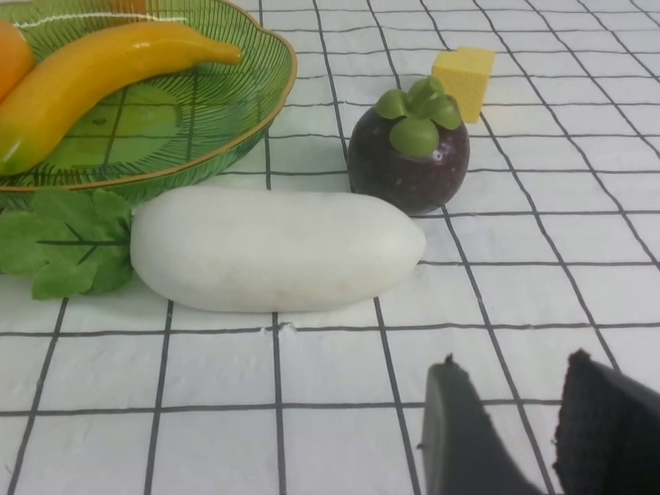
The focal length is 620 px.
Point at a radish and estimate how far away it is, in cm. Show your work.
Pixel: (276, 248)
Edge pixels: (197, 309), (203, 186)
Size in the image = sqrt((203 - 197)^2 + (309 - 186)^2) = 123 px
Physical size ≈ 5.5 cm
Depth = focal length * physical size / size in the image = 620 * 5.5 / 123 = 27.7 cm
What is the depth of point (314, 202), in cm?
27.9
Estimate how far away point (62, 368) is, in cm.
26.2
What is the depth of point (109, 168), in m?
0.369
